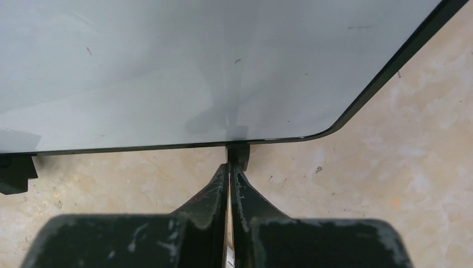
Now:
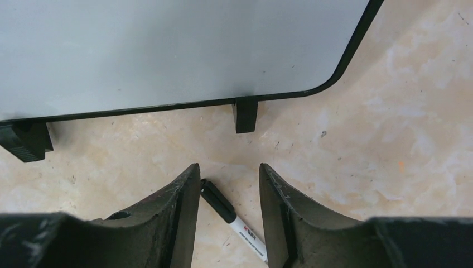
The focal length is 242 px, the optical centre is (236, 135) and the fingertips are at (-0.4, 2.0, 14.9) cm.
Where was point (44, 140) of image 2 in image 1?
[27, 171]
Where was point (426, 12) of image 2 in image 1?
[438, 51]
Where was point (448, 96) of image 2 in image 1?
[451, 136]
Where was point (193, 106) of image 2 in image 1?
[185, 147]
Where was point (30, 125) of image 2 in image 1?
[11, 160]
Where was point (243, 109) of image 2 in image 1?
[234, 150]
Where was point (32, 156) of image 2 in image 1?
[13, 190]
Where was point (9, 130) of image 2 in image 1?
out of view
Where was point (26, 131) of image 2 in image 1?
[6, 167]
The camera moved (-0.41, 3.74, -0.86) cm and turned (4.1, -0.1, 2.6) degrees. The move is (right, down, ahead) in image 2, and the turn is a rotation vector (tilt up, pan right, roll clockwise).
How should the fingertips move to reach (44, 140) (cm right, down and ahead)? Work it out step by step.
In image 1: (27, 171)
Lens distortion: small
With the camera's turn undone = (27, 171) rotated by (-4.1, 0.1, -2.6) degrees = (27, 198)
Disparity in y = 198 - 140 = 58 px
Pixels from centre = 198 - 135 = 63 px
Depth = (focal length × move down - pixels from centre × move ahead) / disparity = (242 × 3.74 - 63 × (-0.86)) / 58 = (905.08 - (-54.18)) / 58 = 959.26 / 58 = 16.5 cm
Right of the camera ≈ -13.3 cm
Down from the camera ≈ 0.4 cm
Offset = (right, down, depth) - fingertips = (-13.3, 0.4, 16.5) - (-0.4, 2.0, 14.9) = (-12.9, -1.6, 1.6) cm
Between the fingers? no
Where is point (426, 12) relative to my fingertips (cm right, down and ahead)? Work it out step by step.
In image 1: (438, 51)
Lens distortion: small
With the camera's turn undone = (438, 51) rotated by (-4.1, 0.1, -2.6) degrees = (430, 61)
Disparity in y = 61 - 12 = 49 px
Pixels from centre = 61 - 135 = -74 px
Depth = (focal length × move down - pixels from centre × move ahead) / disparity = (242 × 3.74 - (-74) × (-0.86)) / 49 = (905.08 - 63.64) / 49 = 841.44 / 49 = 17.2 cm
Right of the camera ≈ 13.7 cm
Down from the camera ≈ -8.9 cm
Offset = (right, down, depth) - fingertips = (13.7, -8.9, 17.2) - (-0.4, 2.0, 14.9) = (14.1, -10.9, 2.3) cm
Between the fingers? no
